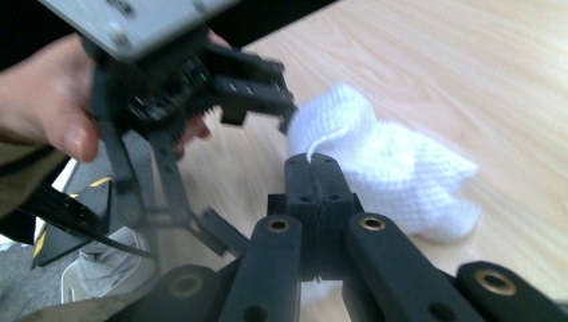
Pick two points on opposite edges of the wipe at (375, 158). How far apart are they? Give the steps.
True size ≈ 12.8 cm
Endpoints: (297, 110), (476, 221)
Apparent size = √((476 - 297)² + (221 - 110)²) = 211 px
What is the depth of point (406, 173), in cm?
14.0
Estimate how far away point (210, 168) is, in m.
0.274
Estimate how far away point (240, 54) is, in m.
0.179
